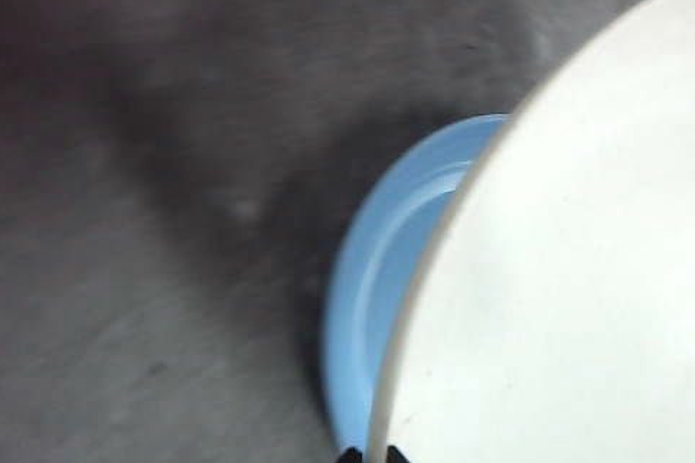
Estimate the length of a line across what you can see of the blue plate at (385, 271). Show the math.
Physical size ≈ 13.1 cm
Opposite edges: (327, 411), (446, 127)
Apparent size = √((446 - 327)² + (411 - 127)²) = 308 px
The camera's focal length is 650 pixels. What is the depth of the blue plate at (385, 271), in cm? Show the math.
Distance = focal length · physical size / apparent size = 650 · 13.1 / 308 = 27.6 cm
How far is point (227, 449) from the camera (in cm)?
26.2
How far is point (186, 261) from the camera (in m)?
0.25
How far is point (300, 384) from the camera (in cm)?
27.8
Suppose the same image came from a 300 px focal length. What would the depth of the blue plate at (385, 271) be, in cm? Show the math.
Distance = focal length · physical size / apparent size = 300 · 13.1 / 308 = 12.8 cm
